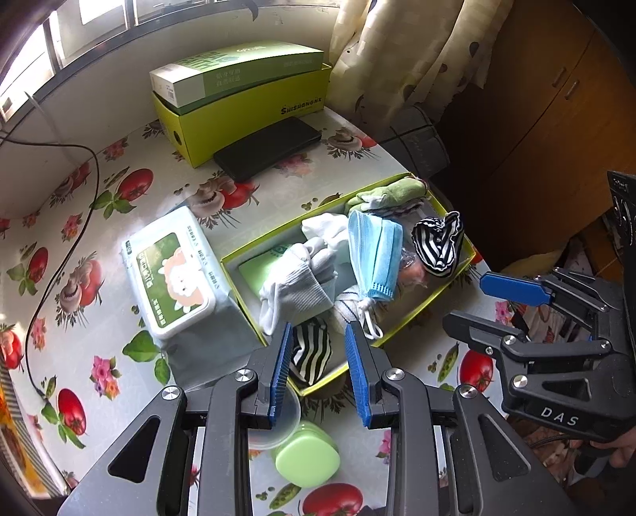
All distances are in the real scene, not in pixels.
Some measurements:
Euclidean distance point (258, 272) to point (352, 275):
10 cm.
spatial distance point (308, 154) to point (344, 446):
39 cm.
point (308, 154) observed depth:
35 cm.
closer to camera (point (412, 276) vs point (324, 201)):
Point (412, 276).
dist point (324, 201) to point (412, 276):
15 cm.
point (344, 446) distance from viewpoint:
21 cm.
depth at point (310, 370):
21 cm.
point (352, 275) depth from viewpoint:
26 cm.
